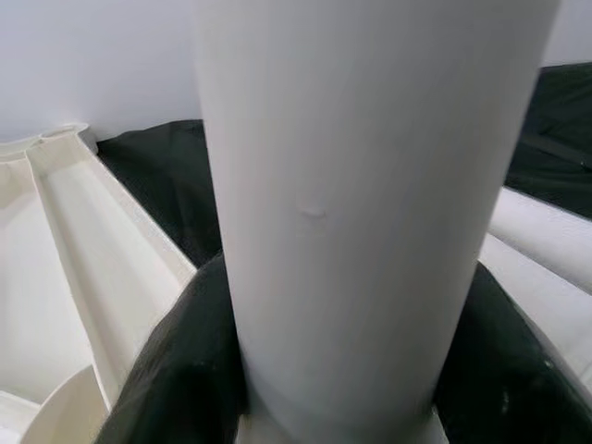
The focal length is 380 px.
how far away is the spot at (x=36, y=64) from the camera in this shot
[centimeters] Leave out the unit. 43.2
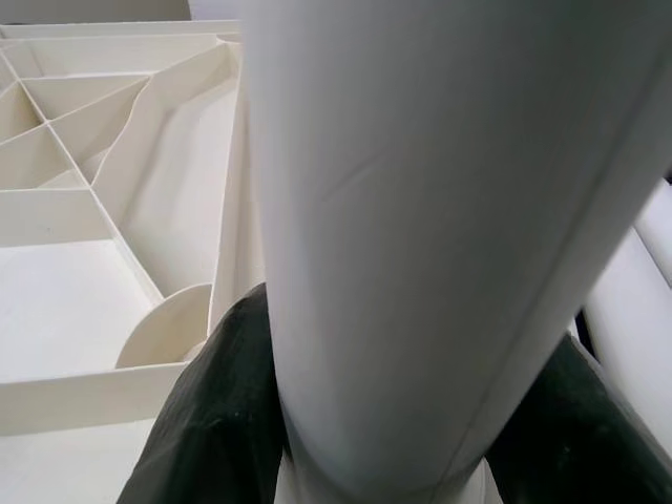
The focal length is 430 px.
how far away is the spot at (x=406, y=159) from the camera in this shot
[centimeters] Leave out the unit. 4.6
